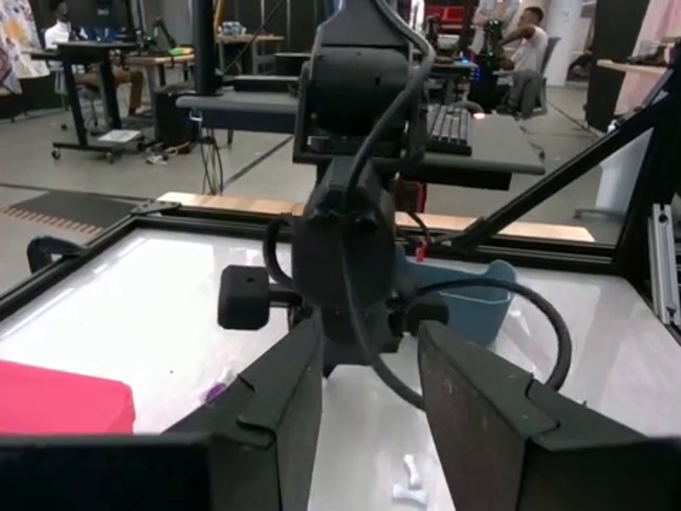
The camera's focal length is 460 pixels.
Estimate depth: the point at 236,122.
A: 101 cm
B: 184 cm
Answer:
A: 101 cm
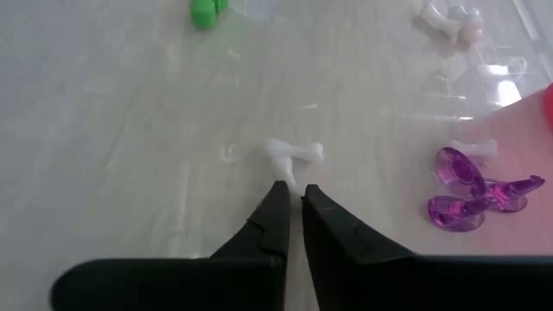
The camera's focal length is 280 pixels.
Estimate depth: the point at 474,191.
A: 12 cm
B: 4 cm
C: 7 cm
D: 2 cm
Answer:
A: 12 cm
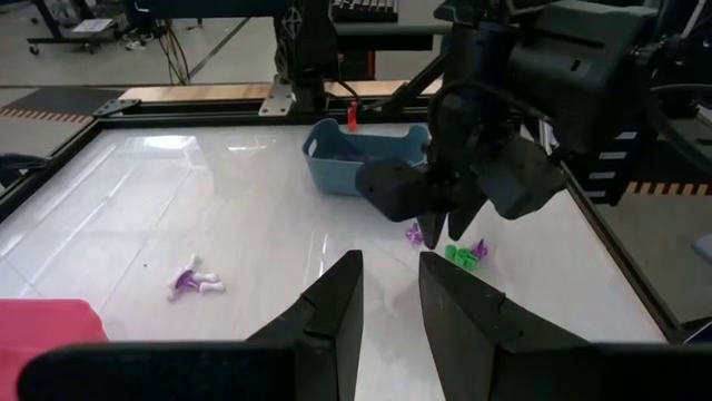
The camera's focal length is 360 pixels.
Estimate depth: the point at 167,330.
A: 21 cm
B: 33 cm
C: 51 cm
D: 14 cm
Answer:
B: 33 cm
